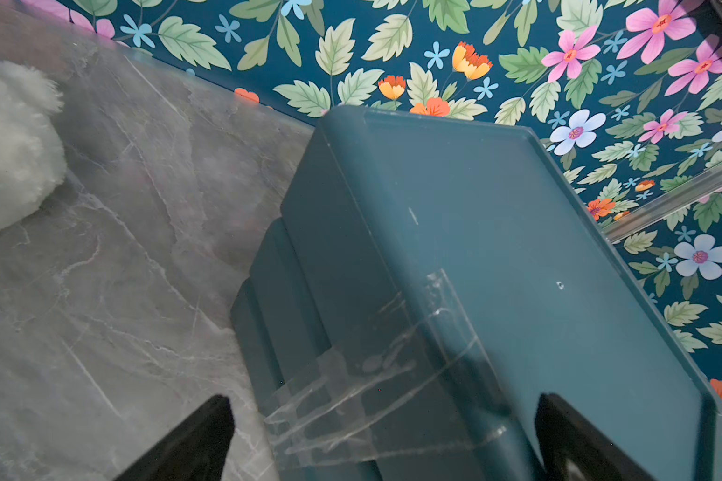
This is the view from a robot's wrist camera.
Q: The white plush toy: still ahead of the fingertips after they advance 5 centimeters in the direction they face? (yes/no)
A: Yes.
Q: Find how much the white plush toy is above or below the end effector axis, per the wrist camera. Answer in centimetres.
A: up: 4.6
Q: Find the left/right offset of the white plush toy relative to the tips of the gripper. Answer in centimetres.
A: left: 21.3
